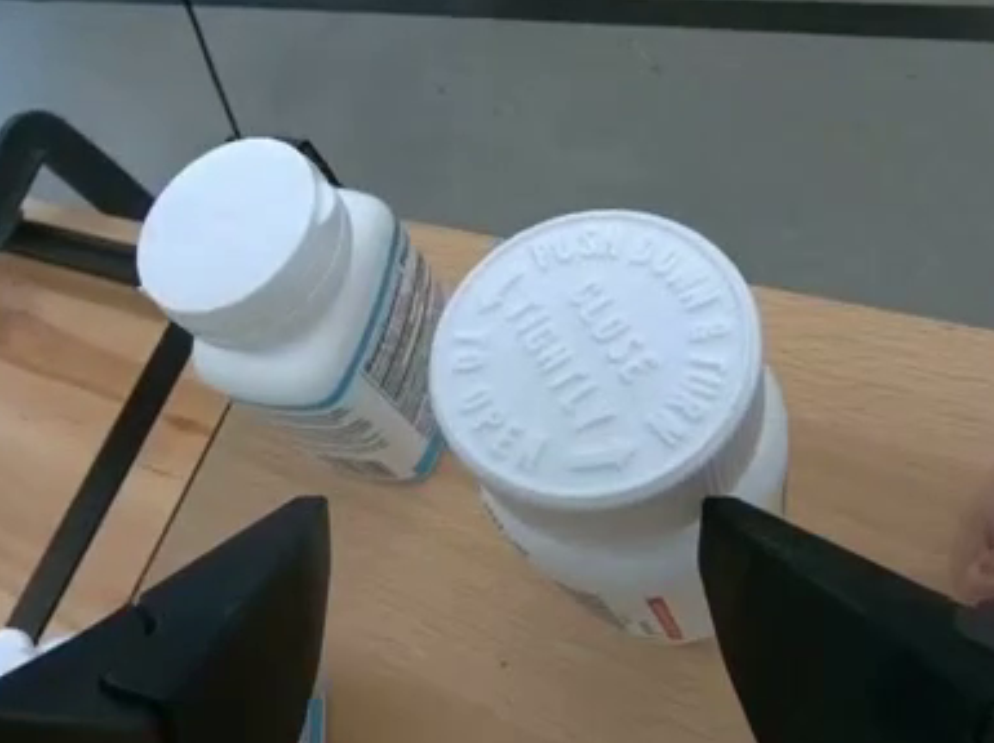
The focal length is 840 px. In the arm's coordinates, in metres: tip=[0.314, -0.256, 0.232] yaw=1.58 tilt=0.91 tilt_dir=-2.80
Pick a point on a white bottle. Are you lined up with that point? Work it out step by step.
White bottle: pixel (282, 267)
Spot straight below the gripper: (535, 538)
Offset right in the picture ~ -0.044 m
Offset up in the picture ~ 0.053 m
Picture right, in the arm's axes = (cos(yaw), sin(yaw)) = (cos(1.58), sin(1.58)) = (-0.009, 1.000)
Picture up, in the arm's axes = (-sin(yaw), cos(yaw)) = (-1.000, -0.009)
Move = offset right * picture right + offset up * picture up = -0.044 * (-0.009, 1.000) + 0.053 * (-1.000, -0.009) = (-0.053, -0.044) m
New position = tip + move = (0.314, -0.256) + (-0.053, -0.044) = (0.261, -0.300) m
Length of the move = sqrt((-0.053)**2 + (-0.044)**2) = 0.069 m
Lined up (within 0.02 m)? 0.069 >= 0.02, so no
